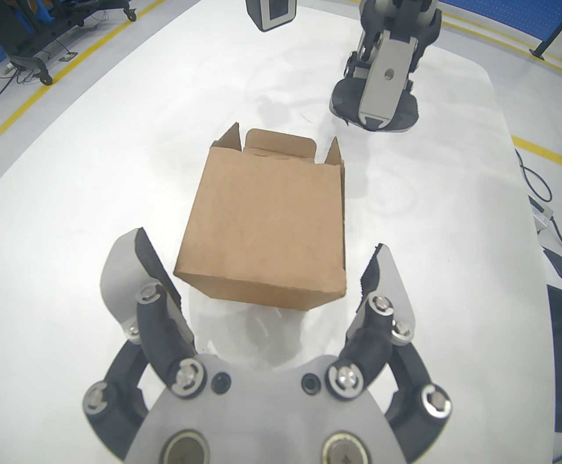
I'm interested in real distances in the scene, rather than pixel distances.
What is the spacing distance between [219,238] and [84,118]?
287mm

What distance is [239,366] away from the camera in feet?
0.500

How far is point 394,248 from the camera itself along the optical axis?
0.199m

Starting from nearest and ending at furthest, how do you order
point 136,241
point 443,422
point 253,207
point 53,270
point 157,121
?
point 443,422
point 136,241
point 253,207
point 53,270
point 157,121

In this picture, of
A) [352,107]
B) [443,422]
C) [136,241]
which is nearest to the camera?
[443,422]

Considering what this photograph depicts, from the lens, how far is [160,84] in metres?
0.277

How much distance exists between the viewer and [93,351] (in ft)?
0.489

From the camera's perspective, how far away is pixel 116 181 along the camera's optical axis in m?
0.211

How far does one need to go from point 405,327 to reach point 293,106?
0.282 m

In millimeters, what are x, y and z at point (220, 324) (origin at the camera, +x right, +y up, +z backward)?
(-38, -69, -163)

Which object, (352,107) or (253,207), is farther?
(352,107)

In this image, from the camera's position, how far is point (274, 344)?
160 mm

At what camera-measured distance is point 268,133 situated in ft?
0.747

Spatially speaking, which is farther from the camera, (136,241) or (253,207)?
(253,207)

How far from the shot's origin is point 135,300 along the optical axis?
0.078m

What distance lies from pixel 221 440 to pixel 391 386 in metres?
0.160

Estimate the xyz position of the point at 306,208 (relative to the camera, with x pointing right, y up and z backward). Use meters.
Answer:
(0.021, 0.015, -0.114)

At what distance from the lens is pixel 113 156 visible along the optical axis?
0.733ft

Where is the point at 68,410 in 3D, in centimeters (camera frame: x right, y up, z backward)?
(-14.2, -12.4, -13.1)

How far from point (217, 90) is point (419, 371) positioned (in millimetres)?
342

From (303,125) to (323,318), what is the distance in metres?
0.223

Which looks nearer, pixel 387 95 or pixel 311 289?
pixel 311 289

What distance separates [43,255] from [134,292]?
0.583ft
